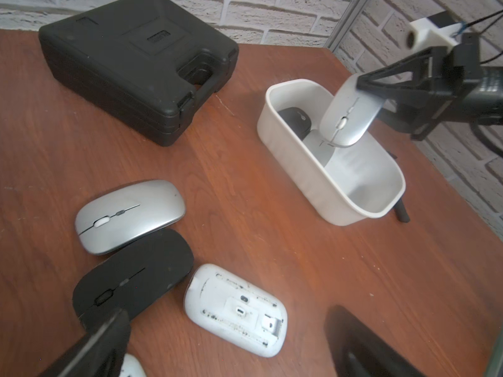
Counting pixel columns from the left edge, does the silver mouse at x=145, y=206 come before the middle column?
Yes
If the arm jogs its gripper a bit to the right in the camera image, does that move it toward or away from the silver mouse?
Away from
